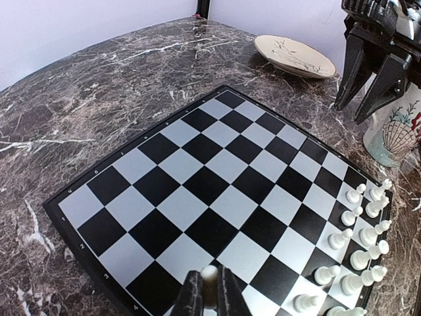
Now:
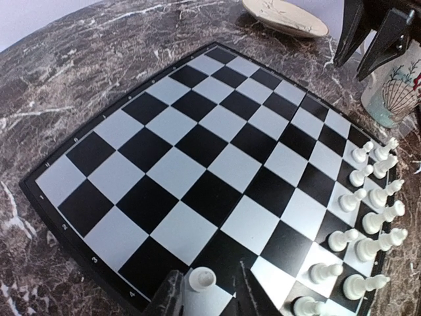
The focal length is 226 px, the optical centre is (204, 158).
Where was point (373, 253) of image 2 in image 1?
[357, 287]
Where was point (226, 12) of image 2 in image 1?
[239, 53]
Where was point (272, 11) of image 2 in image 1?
[283, 51]
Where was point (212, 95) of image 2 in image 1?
[219, 139]
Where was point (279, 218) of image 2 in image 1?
[270, 253]
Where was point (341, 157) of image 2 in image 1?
[335, 198]
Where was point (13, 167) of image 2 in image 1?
[37, 188]
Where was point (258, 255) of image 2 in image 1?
[248, 284]
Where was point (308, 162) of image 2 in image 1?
[302, 203]
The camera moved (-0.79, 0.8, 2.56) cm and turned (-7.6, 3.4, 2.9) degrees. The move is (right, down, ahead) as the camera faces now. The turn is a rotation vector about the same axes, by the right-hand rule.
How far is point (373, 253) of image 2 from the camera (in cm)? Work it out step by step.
Same point in image 1: (357, 287)
Lens distortion: too large to triangulate
Depth ≈ 12.9 cm
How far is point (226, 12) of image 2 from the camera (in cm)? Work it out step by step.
Same point in image 1: (239, 53)
Lens distortion: too large to triangulate
Depth ≈ 38.9 cm
